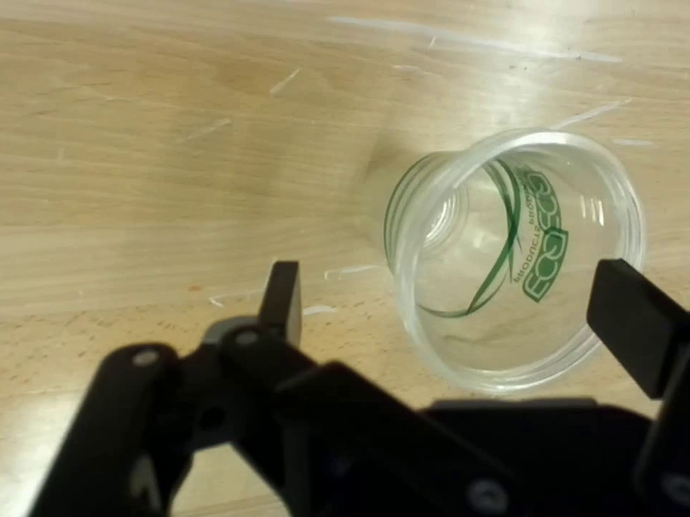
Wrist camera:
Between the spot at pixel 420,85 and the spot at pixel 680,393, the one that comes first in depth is the spot at pixel 680,393.
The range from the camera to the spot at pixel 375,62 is 258 millimeters.
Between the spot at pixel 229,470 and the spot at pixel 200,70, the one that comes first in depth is the spot at pixel 200,70.
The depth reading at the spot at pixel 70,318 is 252 millimeters.
